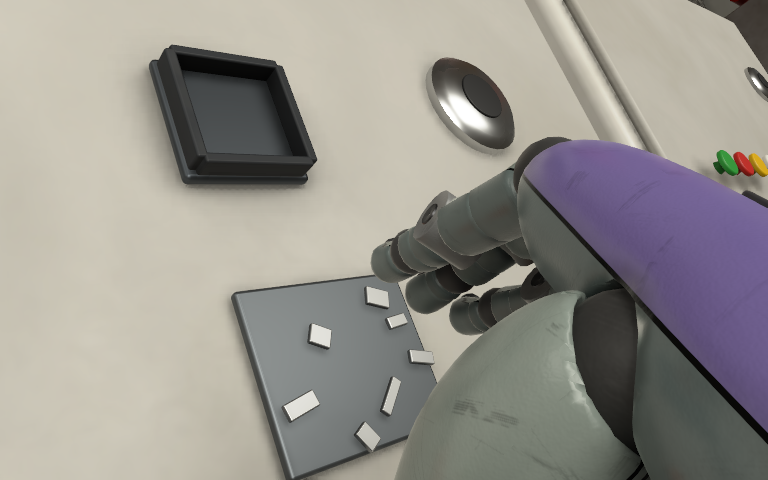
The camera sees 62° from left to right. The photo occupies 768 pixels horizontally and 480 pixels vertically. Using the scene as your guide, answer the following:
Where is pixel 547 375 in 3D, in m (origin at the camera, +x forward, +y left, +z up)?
(0.079, -0.020, -0.017)

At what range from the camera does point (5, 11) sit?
0.404 m

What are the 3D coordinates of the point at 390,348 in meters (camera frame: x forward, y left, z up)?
(0.453, -0.005, -0.077)

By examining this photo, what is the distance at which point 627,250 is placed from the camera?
85mm

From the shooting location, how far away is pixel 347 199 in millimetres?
511

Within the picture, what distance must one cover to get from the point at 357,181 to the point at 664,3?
154.0cm

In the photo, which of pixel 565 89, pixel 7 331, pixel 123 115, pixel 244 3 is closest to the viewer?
pixel 7 331

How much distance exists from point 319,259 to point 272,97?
0.136m

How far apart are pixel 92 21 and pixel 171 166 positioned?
0.120 metres

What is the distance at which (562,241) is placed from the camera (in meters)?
0.099

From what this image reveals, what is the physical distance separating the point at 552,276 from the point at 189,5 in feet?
1.580

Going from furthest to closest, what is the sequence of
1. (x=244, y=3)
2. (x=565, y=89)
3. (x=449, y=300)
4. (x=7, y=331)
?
1. (x=565, y=89)
2. (x=244, y=3)
3. (x=7, y=331)
4. (x=449, y=300)

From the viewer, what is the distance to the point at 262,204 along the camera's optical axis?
0.455 m

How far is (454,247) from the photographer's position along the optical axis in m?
0.162

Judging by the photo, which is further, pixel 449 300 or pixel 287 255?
pixel 287 255

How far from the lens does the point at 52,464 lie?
30.3 cm

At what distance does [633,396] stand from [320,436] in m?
0.333

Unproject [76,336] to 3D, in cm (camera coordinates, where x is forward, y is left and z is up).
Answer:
(33.7, 16.2, -5.1)

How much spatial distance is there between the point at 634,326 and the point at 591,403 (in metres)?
0.011

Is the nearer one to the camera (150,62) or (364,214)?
(150,62)

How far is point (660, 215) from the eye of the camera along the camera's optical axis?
85 mm

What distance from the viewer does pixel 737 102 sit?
1.687m
